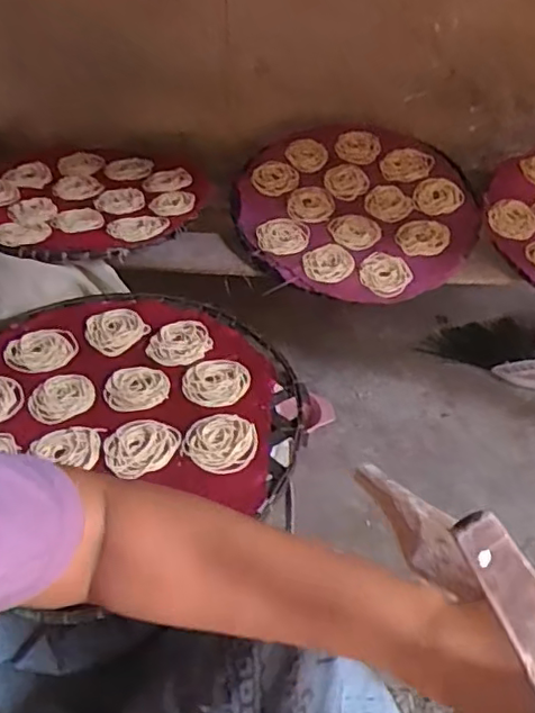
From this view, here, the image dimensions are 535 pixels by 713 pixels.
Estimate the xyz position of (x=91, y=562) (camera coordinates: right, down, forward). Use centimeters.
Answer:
(-10.4, 12.2, 39.7)

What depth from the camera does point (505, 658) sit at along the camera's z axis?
1.169 feet

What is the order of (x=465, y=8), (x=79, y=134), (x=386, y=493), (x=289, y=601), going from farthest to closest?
(x=79, y=134) → (x=465, y=8) → (x=386, y=493) → (x=289, y=601)

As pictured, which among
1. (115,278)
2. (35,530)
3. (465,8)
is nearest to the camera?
(35,530)

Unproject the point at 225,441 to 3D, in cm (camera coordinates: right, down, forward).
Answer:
(-4.0, 8.0, 63.3)

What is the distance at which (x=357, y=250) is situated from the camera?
3.071 feet

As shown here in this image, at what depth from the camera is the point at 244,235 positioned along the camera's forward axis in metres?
0.930

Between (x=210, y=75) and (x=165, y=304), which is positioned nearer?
(x=165, y=304)

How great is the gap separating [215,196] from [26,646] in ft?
2.096

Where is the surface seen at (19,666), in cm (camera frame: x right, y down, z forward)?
(-22.3, 27.8, 60.3)

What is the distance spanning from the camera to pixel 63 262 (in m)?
0.825

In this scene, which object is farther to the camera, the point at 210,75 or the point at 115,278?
the point at 210,75

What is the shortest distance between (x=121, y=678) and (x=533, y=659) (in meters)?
0.405

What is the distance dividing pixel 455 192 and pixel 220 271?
0.371 m

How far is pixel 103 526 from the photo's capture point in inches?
15.45

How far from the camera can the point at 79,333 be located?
75.1 cm

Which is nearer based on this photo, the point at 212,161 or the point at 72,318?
the point at 72,318

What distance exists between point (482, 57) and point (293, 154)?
40.8cm

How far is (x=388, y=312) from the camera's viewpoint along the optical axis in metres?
1.353

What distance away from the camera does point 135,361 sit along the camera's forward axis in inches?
28.81

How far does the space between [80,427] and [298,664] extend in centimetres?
29.8

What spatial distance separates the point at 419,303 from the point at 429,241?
451mm

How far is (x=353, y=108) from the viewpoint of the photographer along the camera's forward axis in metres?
1.209
